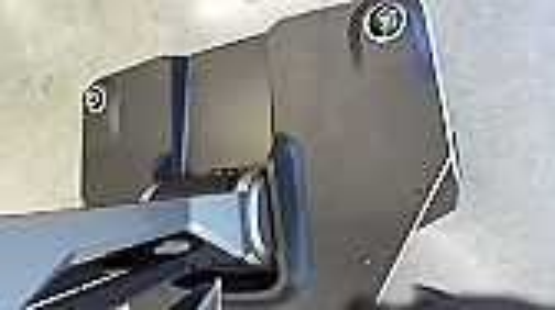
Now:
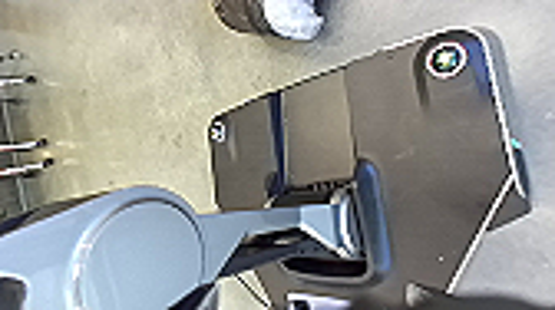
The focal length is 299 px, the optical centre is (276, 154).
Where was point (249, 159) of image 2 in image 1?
[135, 137]
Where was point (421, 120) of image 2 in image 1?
[354, 91]
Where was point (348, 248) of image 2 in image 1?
[258, 252]
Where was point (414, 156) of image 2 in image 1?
[344, 134]
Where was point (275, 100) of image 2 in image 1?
[180, 66]
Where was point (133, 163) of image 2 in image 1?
out of view
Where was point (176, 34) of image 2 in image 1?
out of view
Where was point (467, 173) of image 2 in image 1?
[403, 155]
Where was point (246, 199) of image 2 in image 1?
[123, 191]
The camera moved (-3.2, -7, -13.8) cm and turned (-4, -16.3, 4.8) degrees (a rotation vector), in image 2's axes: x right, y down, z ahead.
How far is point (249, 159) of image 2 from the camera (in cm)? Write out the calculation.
Match in image 1: (135, 137)
Lens distortion: small
With the camera's turn undone = (135, 137) rotated by (4, 16.3, -4.8) degrees = (227, 126)
Shift in y = 126 - 159 = -33 px
Pixels from centre = 126 - 154 = -28 px
Depth = (focal length * move down - pixels from centre * move ahead) / shift = (299 * (-7) - (-28) * (-13.8)) / (-33) = (-2093 - 386.4) / (-33) = -2479.4 / (-33) = 75.1 cm
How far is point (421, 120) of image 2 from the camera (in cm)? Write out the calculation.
Match in image 1: (354, 91)
Lens distortion: small
With the camera's turn undone = (354, 91) rotated by (4, 16.3, -4.8) degrees = (450, 48)
Shift in y = 48 - 120 = -72 px
Pixels from centre = 48 - 154 = -106 px
Depth = (focal length * move down - pixels from centre * move ahead) / shift = (299 * (-7) - (-106) * (-13.8)) / (-72) = (-2093 - 1462.8) / (-72) = -3555.8 / (-72) = 49.4 cm
